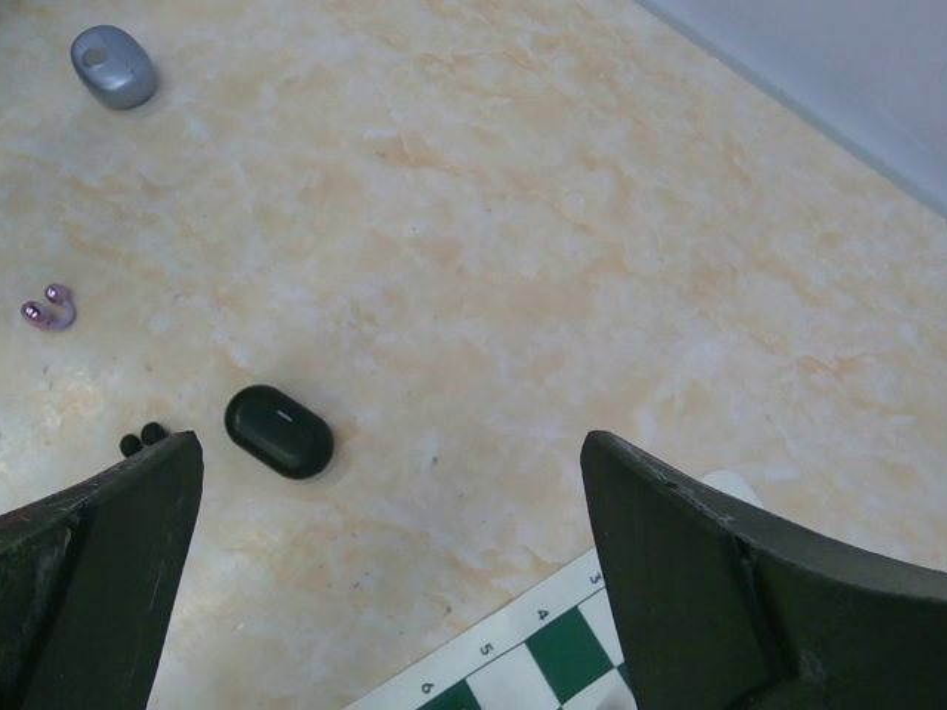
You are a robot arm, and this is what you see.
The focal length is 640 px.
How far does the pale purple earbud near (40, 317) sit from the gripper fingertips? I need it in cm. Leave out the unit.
32.5
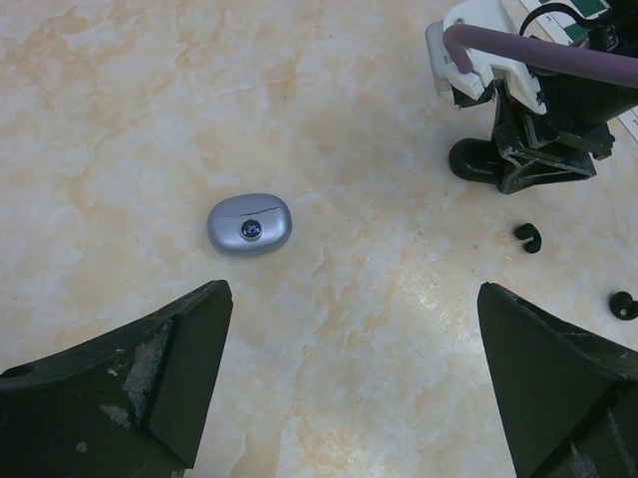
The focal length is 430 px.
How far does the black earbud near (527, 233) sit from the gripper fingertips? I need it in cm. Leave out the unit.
27.2
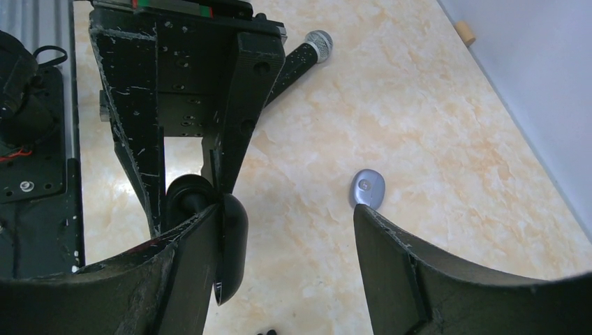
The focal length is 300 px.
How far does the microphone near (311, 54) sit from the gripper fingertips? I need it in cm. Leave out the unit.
39.5
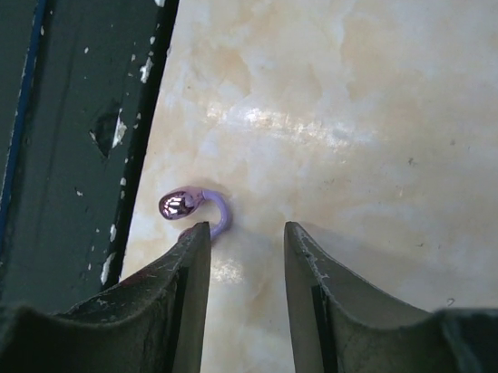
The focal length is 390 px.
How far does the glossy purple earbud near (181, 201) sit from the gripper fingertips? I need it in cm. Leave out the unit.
3.0
